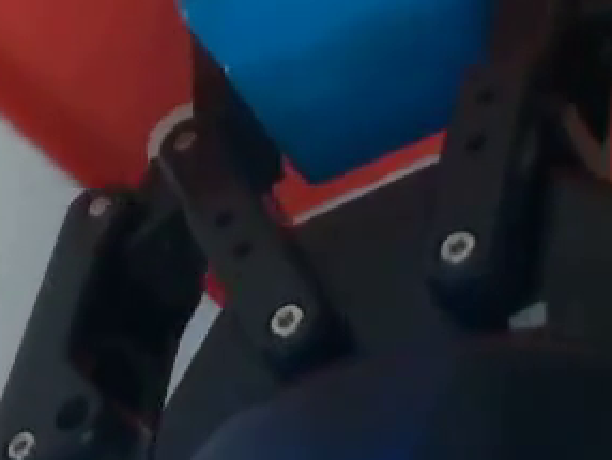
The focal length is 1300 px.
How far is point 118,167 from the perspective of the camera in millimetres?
365

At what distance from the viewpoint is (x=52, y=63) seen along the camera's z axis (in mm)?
347

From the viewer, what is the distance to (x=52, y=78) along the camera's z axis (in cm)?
34.9

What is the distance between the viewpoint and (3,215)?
1.235 ft

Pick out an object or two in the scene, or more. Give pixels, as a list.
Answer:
- large blue block (337,5)

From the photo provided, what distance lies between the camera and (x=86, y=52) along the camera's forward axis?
0.346 meters
